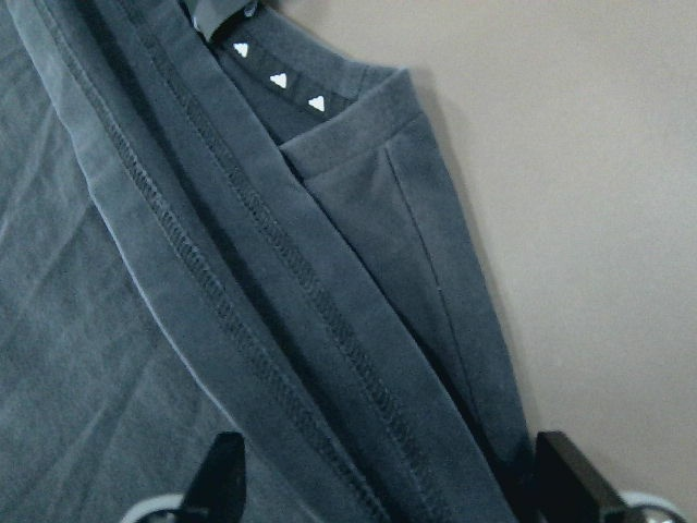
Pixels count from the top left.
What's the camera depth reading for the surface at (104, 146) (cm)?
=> 18.9 cm.
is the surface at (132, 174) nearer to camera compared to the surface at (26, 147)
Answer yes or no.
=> yes
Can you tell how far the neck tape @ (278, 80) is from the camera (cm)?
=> 18.8 cm or so.
